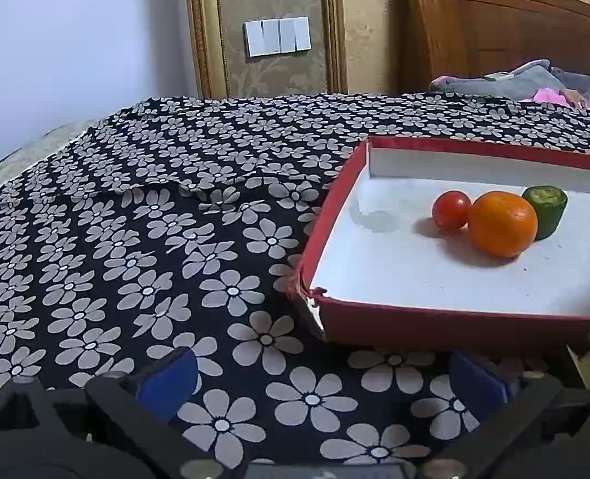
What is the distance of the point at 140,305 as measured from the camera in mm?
227

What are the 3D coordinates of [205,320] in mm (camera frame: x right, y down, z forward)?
(-47, 42, 209)

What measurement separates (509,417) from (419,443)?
0.258ft

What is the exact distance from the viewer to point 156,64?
3.002ft

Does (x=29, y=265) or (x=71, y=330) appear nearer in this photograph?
(x=71, y=330)

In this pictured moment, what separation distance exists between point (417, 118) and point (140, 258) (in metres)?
0.380

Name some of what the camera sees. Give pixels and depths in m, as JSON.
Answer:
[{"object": "flower-print bedspread", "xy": [143, 242], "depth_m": 0.291}, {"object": "small tomato", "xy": [451, 211], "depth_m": 0.250}]

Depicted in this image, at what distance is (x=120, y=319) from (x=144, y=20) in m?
0.894

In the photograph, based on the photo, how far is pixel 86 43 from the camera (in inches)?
31.53

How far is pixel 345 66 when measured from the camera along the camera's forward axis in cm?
107.0

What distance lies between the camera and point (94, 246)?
0.294m

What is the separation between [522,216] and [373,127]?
0.293 meters

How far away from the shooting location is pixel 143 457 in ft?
0.214

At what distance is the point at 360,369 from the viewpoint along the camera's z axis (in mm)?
179

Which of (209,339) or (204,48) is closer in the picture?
(209,339)

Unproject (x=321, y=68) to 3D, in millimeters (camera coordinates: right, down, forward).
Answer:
(66, -458, 1041)

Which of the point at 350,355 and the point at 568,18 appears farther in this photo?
the point at 568,18

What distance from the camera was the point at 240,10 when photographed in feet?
2.872
